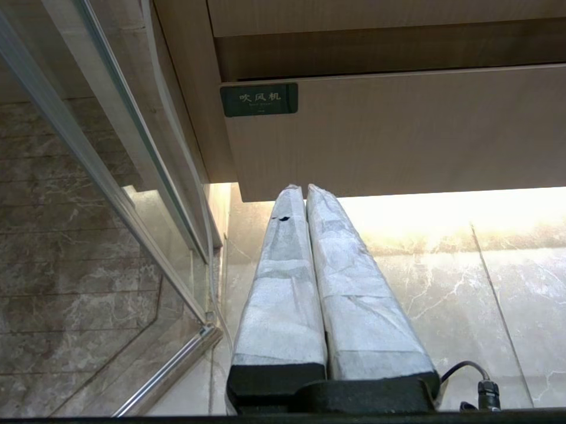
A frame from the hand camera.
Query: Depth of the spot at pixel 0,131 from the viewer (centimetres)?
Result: About 85.2 centimetres.
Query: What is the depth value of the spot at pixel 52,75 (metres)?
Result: It's roughly 0.257 metres from the lens.
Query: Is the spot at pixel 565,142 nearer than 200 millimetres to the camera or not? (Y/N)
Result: N.
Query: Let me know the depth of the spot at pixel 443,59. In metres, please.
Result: Estimated at 0.466 metres.
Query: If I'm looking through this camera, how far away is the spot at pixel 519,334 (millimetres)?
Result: Around 636 millimetres.
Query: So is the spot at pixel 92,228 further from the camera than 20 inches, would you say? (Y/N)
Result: Y.
